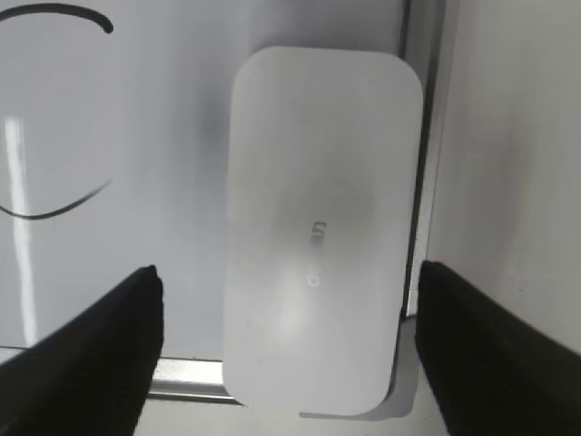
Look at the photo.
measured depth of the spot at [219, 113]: 6.6 in
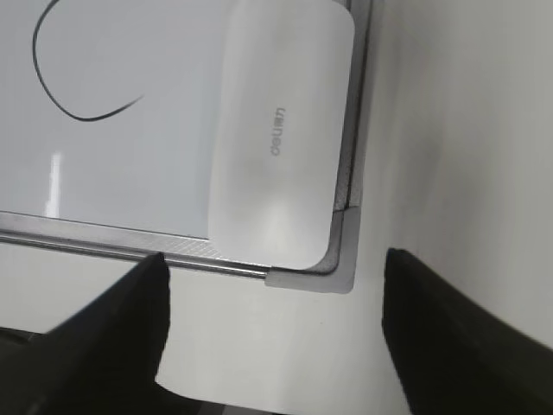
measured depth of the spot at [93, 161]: 9.5 in
